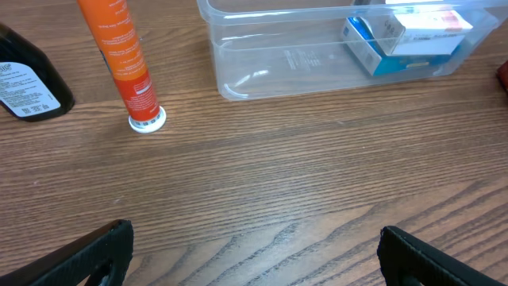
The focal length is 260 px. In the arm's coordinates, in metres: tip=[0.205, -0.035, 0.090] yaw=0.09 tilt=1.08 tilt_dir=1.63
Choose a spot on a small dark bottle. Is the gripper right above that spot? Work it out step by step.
Small dark bottle: at (36, 94)
Going straight down, the gripper lands at: (243, 277)
Gap right in the image ~ -0.188 m
Gap up in the image ~ 0.135 m
Image right, in the arm's axes = (cos(yaw), sin(yaw)) = (cos(0.09), sin(0.09)) = (0.996, 0.090)
Image up, in the arm's axes = (-sin(yaw), cos(yaw)) = (-0.090, 0.996)
Move = gap right * image right + gap up * image up = -0.188 * (0.996, 0.090) + 0.135 * (-0.090, 0.996) = (-0.199, 0.118) m
Target = tip + move = (0.205, -0.035) + (-0.199, 0.118) = (0.006, 0.083) m
Length of the move = sqrt((-0.199)**2 + 0.118**2) = 0.231 m
Lined up (within 0.02 m)? 0.231 >= 0.02, so no
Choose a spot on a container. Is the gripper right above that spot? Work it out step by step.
Container: at (282, 55)
Going straight down, the gripper lands at: (243, 277)
Gap right in the image ~ 0.027 m
Gap up in the image ~ 0.169 m
Image right, in the arm's axes = (cos(yaw), sin(yaw)) = (cos(0.09), sin(0.09)) = (0.996, 0.090)
Image up, in the arm's axes = (-sin(yaw), cos(yaw)) = (-0.090, 0.996)
Move = gap right * image right + gap up * image up = 0.027 * (0.996, 0.090) + 0.169 * (-0.090, 0.996) = (0.012, 0.171) m
Target = tip + move = (0.205, -0.035) + (0.012, 0.171) = (0.217, 0.136) m
Length of the move = sqrt(0.012**2 + 0.171**2) = 0.171 m
Lined up (within 0.02 m)? 0.171 >= 0.02, so no
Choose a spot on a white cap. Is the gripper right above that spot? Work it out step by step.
White cap: at (148, 126)
Going straight down, the gripper lands at: (243, 277)
Gap right in the image ~ -0.092 m
Gap up in the image ~ 0.123 m
Image right, in the arm's axes = (cos(yaw), sin(yaw)) = (cos(0.09), sin(0.09)) = (0.996, 0.090)
Image up, in the arm's axes = (-sin(yaw), cos(yaw)) = (-0.090, 0.996)
Move = gap right * image right + gap up * image up = -0.092 * (0.996, 0.090) + 0.123 * (-0.090, 0.996) = (-0.103, 0.114) m
Target = tip + move = (0.205, -0.035) + (-0.103, 0.114) = (0.102, 0.079) m
Length of the move = sqrt((-0.103)**2 + 0.114**2) = 0.154 m
Lined up (within 0.02 m)? 0.154 >= 0.02, so no
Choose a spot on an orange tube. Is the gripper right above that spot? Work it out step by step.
Orange tube: at (106, 14)
Going straight down, the gripper lands at: (243, 277)
Gap right in the image ~ -0.091 m
Gap up in the image ~ 0.126 m
Image right, in the arm's axes = (cos(yaw), sin(yaw)) = (cos(0.09), sin(0.09)) = (0.996, 0.090)
Image up, in the arm's axes = (-sin(yaw), cos(yaw)) = (-0.090, 0.996)
Move = gap right * image right + gap up * image up = -0.091 * (0.996, 0.090) + 0.126 * (-0.090, 0.996) = (-0.102, 0.117) m
Target = tip + move = (0.205, -0.035) + (-0.102, 0.117) = (0.103, 0.082) m
Length of the move = sqrt((-0.102)**2 + 0.117**2) = 0.155 m
Lined up (within 0.02 m)? 0.155 >= 0.02, so no
